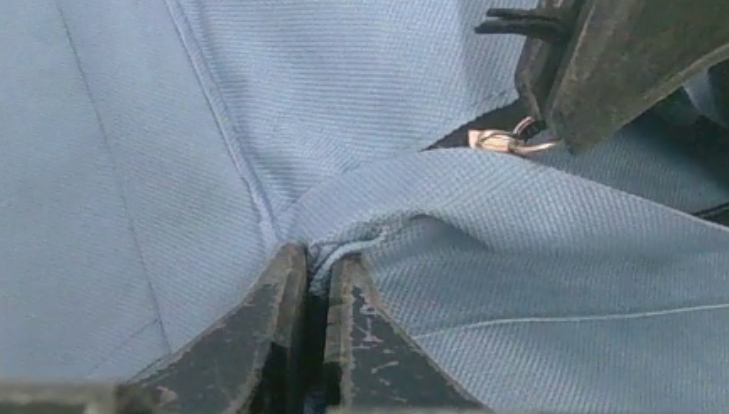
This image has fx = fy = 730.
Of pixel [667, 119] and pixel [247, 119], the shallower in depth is pixel [247, 119].
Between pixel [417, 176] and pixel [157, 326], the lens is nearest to pixel [417, 176].
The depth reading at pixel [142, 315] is 7.0 in.
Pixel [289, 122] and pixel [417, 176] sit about 1.4 in from each other.
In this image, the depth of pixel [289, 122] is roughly 6.6 in.
